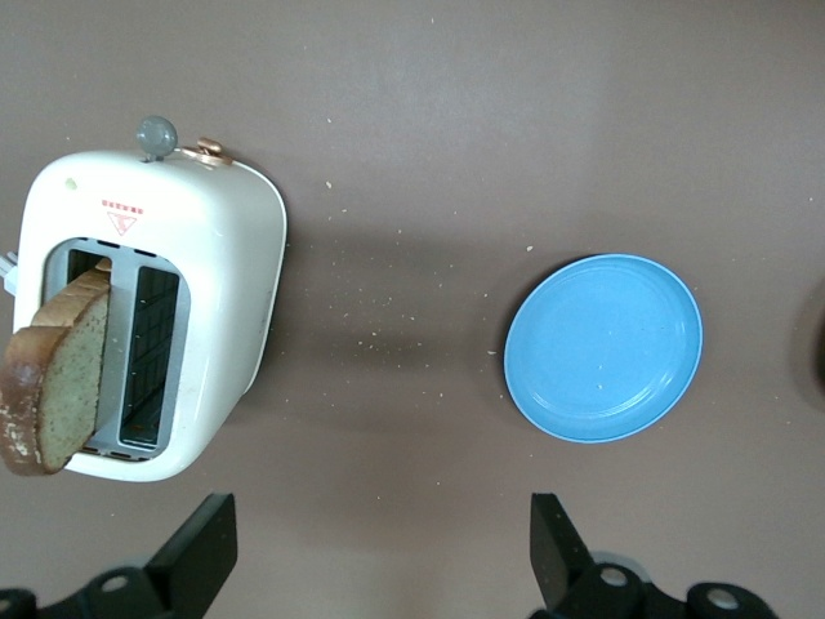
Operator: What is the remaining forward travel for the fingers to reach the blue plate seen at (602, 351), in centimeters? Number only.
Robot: 34.6
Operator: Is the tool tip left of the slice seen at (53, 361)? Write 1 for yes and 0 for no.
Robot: 0
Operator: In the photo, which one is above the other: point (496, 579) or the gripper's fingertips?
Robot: the gripper's fingertips
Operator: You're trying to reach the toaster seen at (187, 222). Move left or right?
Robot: left
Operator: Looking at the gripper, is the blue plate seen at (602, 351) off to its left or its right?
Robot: right
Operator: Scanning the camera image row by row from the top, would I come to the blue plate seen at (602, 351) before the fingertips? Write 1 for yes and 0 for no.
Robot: 1
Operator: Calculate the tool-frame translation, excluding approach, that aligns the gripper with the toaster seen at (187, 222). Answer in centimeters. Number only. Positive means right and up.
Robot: -12.8, 10.6
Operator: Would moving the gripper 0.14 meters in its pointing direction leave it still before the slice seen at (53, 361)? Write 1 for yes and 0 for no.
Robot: 0
